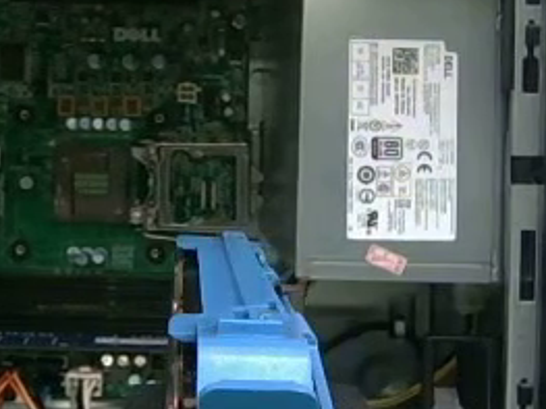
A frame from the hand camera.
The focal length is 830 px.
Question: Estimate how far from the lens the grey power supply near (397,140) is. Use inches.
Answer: about 12.8 in

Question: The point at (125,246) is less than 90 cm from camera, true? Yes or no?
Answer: yes

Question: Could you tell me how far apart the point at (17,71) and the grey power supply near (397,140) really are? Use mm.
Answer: about 227 mm

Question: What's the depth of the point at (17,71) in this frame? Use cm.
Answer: about 44.1 cm

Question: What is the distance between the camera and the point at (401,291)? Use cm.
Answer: about 48.7 cm

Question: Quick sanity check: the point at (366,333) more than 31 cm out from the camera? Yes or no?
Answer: yes

